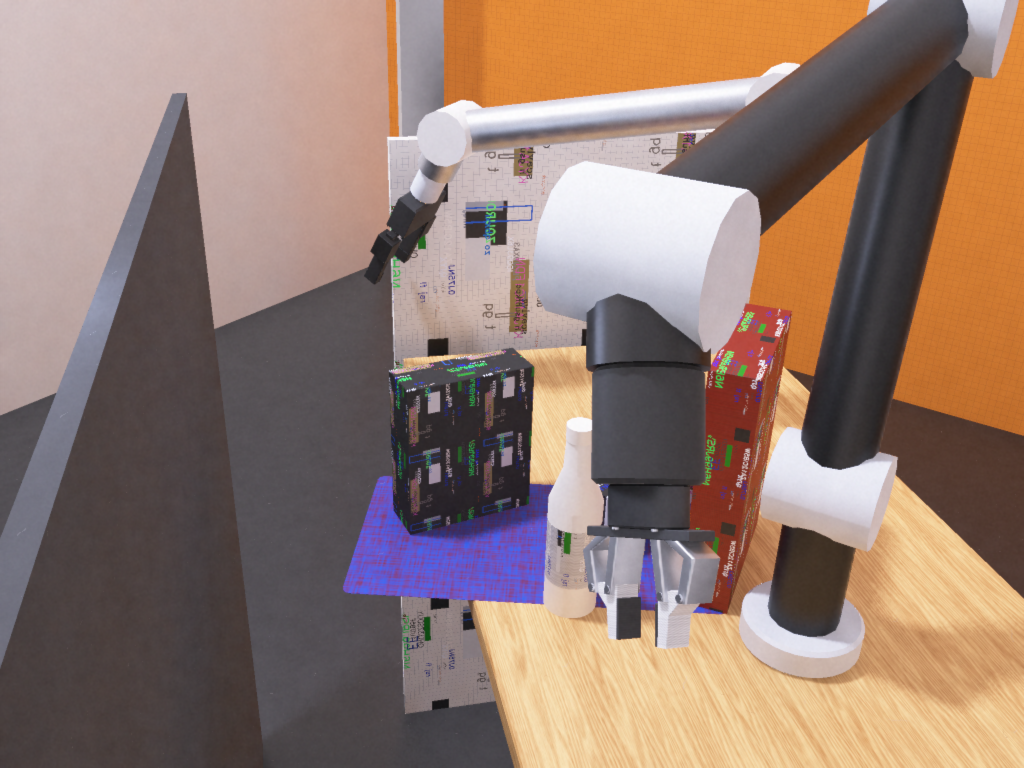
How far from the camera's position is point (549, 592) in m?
1.13

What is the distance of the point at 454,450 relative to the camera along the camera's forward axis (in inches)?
48.62

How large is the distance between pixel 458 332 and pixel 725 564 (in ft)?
2.57

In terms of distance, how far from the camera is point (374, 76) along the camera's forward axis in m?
4.20

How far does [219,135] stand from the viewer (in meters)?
3.63

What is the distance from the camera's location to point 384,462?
9.959ft

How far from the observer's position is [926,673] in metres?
1.06

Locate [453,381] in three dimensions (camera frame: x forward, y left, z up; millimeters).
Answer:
(1193, 69, 3)

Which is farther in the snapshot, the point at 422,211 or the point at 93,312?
the point at 422,211

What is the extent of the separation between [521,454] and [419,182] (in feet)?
1.49

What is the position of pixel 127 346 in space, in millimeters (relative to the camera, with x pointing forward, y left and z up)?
(789, 300, 29)

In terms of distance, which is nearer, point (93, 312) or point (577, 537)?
point (93, 312)

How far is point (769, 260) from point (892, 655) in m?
2.64

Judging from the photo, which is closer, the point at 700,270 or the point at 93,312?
the point at 700,270

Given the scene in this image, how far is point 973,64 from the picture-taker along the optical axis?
2.819 ft

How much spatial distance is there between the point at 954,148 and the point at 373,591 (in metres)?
0.76

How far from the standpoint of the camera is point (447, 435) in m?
1.22

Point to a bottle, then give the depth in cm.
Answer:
(569, 526), 107.3 cm
